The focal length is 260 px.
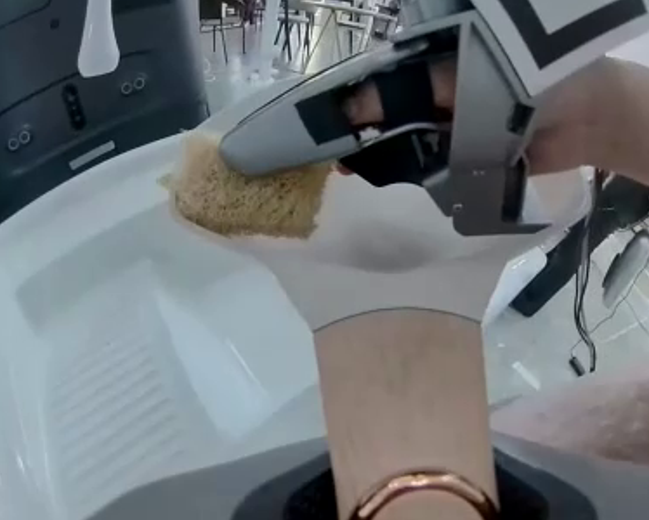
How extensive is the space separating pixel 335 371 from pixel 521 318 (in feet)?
5.11

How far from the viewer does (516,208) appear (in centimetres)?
11.5

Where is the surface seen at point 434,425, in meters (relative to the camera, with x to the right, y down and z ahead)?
(0.028, 0.046, 0.059)

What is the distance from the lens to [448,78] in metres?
0.08

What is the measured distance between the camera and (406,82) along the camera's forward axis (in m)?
0.09

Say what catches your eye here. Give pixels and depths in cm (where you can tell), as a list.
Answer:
- sponge (250,188): 14.4 cm
- pan (375,248)

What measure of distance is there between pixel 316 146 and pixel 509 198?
9.8cm

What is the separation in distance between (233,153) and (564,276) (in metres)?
1.47

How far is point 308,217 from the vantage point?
15.4cm

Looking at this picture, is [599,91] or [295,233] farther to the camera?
[295,233]

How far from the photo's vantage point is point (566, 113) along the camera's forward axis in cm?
6.9

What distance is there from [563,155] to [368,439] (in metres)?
0.14

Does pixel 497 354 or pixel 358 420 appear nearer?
pixel 358 420

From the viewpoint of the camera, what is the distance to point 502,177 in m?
0.10

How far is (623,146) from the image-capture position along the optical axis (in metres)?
0.06

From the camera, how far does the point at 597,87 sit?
2.18 inches

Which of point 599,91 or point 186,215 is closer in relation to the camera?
point 599,91

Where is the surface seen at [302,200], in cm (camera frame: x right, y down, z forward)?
(-1.2, -3.3, 14.9)
